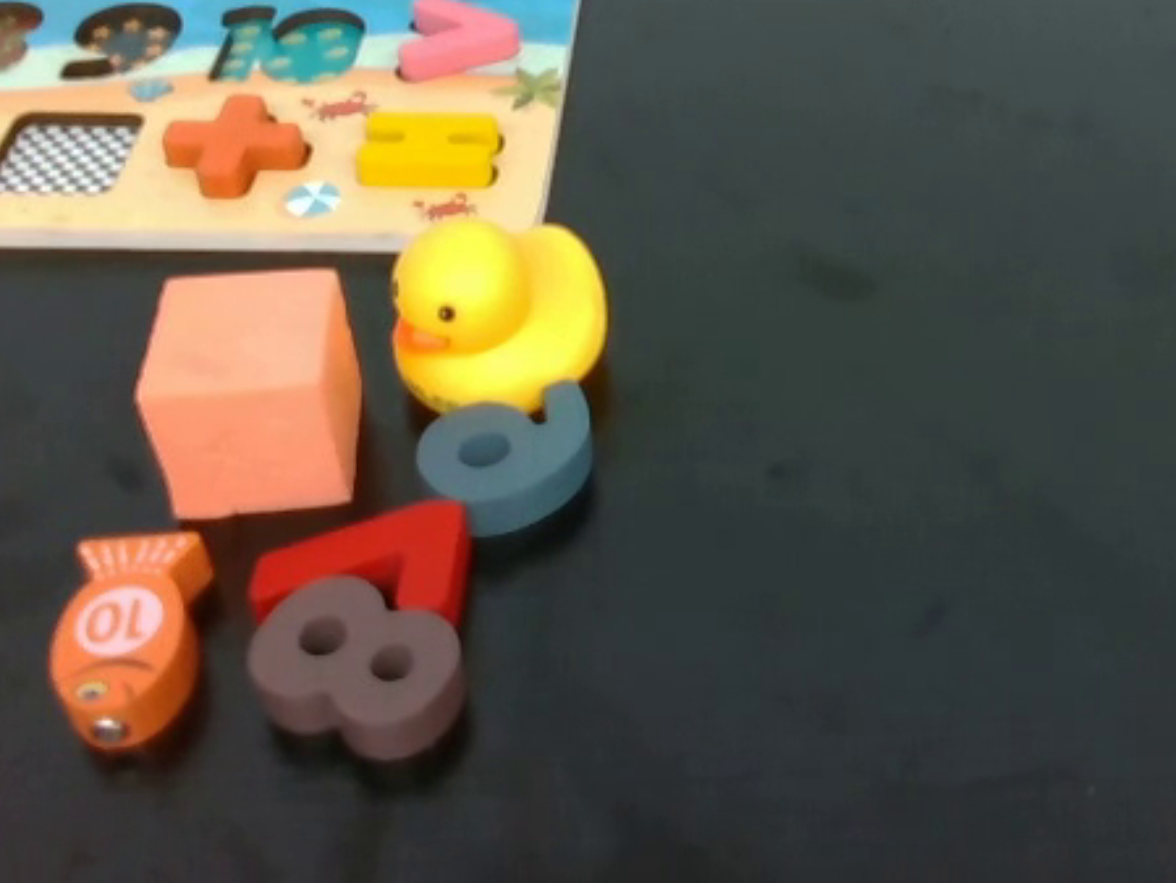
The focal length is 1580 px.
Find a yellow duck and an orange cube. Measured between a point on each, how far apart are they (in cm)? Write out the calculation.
Yellow duck: at (498, 315), depth ≈ 33.2 cm
Orange cube: at (250, 389), depth ≈ 30.7 cm
Difference across the image ≈ 4.6 cm
Depth difference = 33.2 - 30.7 = 2.5 cm
Distance = √(difference across the image² + depth difference²) = √(4.6² + 2.5²) = 5.2 cm
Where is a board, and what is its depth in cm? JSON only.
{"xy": [551, 19], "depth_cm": 45.4}
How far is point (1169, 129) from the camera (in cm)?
43.3
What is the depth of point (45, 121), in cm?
41.0
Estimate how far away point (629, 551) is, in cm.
32.9
